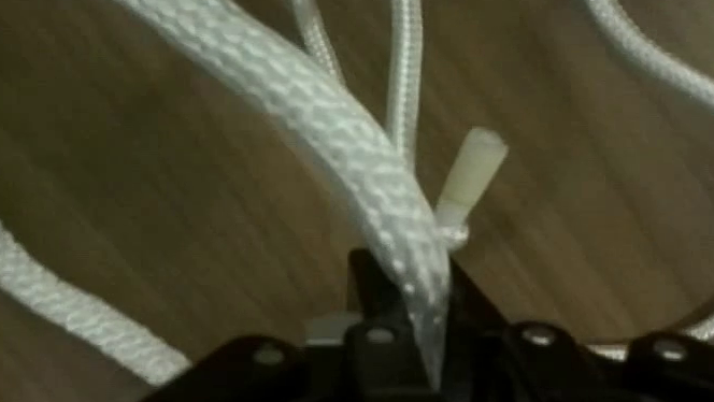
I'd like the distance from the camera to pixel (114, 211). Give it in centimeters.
24.0 cm

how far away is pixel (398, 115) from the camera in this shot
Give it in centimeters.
23.0 cm

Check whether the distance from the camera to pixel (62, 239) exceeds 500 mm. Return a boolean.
false

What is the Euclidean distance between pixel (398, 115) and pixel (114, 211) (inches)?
3.6 in

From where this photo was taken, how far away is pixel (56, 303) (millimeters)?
246 mm

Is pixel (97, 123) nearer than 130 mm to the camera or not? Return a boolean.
false

